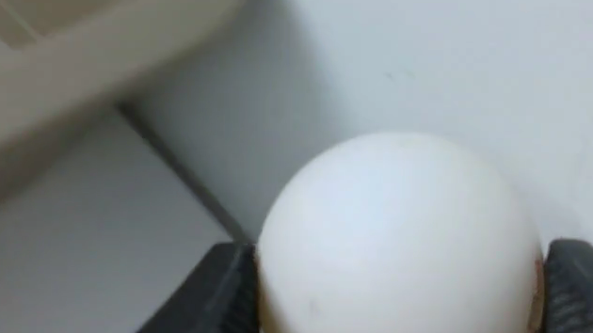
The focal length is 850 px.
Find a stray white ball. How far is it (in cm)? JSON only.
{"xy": [401, 243], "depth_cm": 10.0}
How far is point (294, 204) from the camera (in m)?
0.106
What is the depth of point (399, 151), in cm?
10.9
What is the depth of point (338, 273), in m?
0.099
